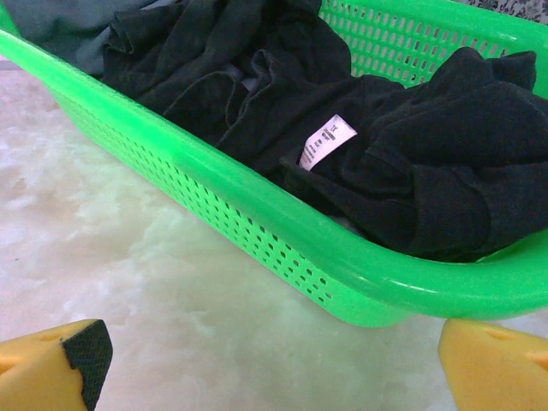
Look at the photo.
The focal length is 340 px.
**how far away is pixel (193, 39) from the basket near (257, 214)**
Approximately 0.177 meters.

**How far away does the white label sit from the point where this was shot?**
Approximately 0.173 meters.

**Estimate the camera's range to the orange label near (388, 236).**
I can't find the orange label in this picture.

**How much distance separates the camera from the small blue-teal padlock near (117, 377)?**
I can't find the small blue-teal padlock in this picture.

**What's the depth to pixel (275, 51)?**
Approximately 0.242 meters.

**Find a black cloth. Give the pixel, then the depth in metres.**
(445, 145), 0.133 meters

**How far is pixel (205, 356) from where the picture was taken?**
Approximately 0.166 meters.

